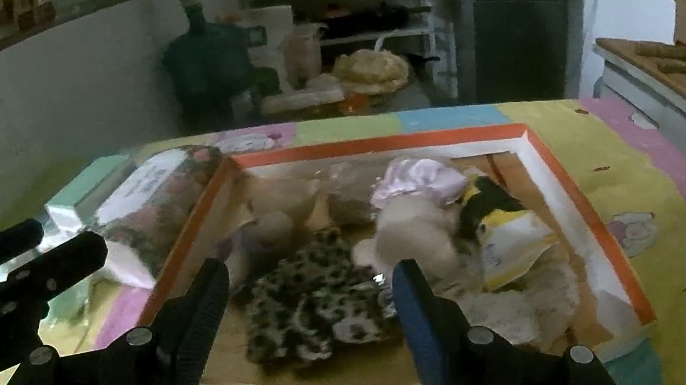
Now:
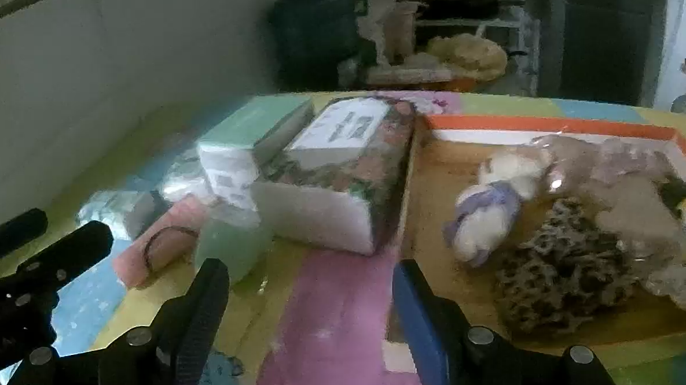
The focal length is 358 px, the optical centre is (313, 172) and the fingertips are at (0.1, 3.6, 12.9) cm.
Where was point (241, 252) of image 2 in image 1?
[74, 294]
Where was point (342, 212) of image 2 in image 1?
[122, 258]
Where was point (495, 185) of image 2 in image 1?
[242, 227]
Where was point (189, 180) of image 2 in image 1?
[52, 235]
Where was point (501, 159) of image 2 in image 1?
[262, 197]
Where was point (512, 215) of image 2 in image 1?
[251, 254]
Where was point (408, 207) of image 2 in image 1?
[177, 249]
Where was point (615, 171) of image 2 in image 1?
[389, 194]
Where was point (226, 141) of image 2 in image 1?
[61, 202]
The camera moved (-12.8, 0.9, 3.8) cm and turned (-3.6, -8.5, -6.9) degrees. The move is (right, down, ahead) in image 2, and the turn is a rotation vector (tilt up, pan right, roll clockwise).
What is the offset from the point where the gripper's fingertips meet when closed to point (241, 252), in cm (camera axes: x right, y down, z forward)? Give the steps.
In image 1: (74, 294)
Lens distortion: too large to triangulate
Depth: about 22.2 cm
Right of the camera: about -4.6 cm
Down from the camera: about 5.1 cm
Offset = (right, down, depth) - fingertips = (-4.6, 5.1, 22.2) - (0.1, 3.6, 12.9) = (-4.7, 1.5, 9.3) cm
Would the fingertips close on that exact spot? no
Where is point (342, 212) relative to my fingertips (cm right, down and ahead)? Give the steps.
In image 1: (122, 258)
Lens distortion: too large to triangulate
Depth: about 21.8 cm
Right of the camera = (x - centre x) * depth / focal length = (342 - 313) * 21.8 / 358 = 1.8 cm
Down from the camera = (y - centre y) * depth / focal length = (212 - 172) * 21.8 / 358 = 2.4 cm
Offset = (right, down, depth) - fingertips = (1.8, 2.4, 21.8) - (0.1, 3.6, 12.9) = (1.7, -1.2, 8.9) cm
Would the fingertips close on that exact spot? no
